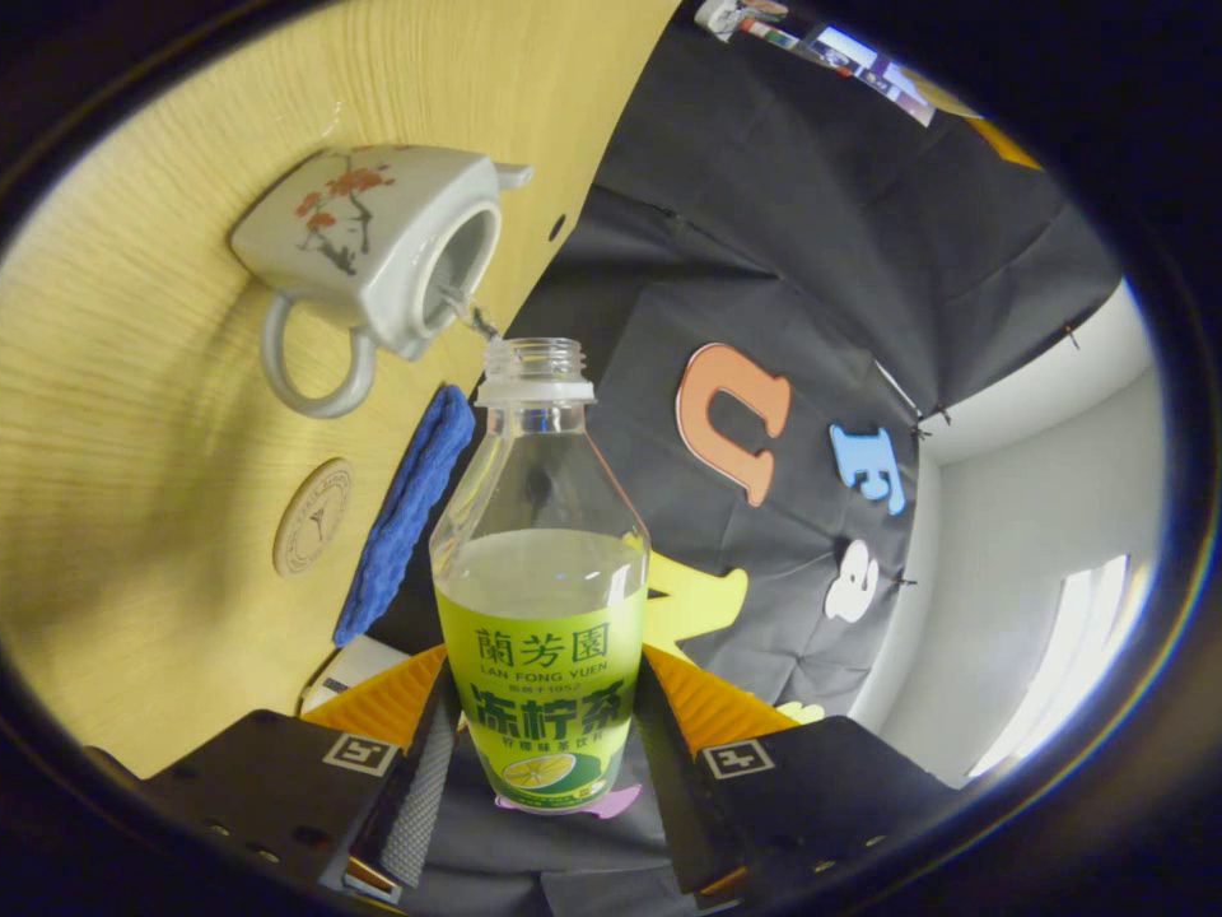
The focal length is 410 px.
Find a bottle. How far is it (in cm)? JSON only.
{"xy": [536, 545], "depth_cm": 9.6}
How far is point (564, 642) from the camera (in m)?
0.091
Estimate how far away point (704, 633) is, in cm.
70.4
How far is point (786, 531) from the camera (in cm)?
81.5
